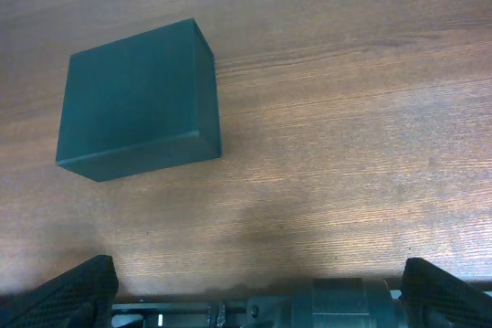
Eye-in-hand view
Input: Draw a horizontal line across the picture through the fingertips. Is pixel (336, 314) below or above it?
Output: Below.
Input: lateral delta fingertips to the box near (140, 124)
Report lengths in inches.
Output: Left by 6.0 inches.
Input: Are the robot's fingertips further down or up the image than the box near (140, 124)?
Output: Down.
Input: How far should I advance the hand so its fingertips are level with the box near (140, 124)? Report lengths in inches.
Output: About 11.3 inches.
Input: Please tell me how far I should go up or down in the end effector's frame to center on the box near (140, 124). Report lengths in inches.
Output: Down by 1.6 inches.
